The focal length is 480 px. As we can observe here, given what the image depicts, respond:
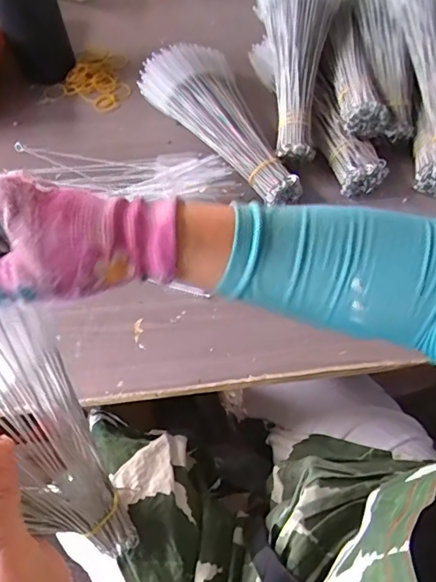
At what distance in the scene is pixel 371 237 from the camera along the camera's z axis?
27.7 cm

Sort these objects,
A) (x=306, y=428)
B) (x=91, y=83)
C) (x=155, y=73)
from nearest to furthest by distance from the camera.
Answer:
(x=306, y=428) → (x=155, y=73) → (x=91, y=83)

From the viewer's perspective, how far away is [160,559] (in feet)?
1.30

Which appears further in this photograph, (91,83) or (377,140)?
(91,83)

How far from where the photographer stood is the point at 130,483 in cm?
42.2

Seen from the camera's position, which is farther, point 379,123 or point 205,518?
point 379,123

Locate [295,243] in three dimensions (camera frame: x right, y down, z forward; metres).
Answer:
(0.043, -0.027, 0.273)

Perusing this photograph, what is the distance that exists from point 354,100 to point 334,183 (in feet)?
0.30

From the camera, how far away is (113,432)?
48.4 centimetres

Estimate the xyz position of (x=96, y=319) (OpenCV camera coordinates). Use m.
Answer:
(-0.125, 0.030, 0.492)

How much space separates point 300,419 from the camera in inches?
21.48

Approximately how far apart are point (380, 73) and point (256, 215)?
43.3cm

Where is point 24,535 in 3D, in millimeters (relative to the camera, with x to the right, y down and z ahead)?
(-113, 143, 270)

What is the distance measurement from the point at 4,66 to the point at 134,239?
0.56 metres

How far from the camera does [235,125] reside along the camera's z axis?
57.5 centimetres

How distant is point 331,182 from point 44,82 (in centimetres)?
41.4

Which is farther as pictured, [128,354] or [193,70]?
[193,70]

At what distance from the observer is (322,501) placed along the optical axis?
0.38m

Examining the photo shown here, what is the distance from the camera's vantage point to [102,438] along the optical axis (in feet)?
1.55

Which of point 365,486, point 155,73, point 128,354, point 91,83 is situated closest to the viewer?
point 365,486

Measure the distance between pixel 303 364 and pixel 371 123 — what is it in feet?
0.94

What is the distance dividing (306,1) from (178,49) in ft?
0.53

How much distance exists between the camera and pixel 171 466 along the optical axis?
0.45m
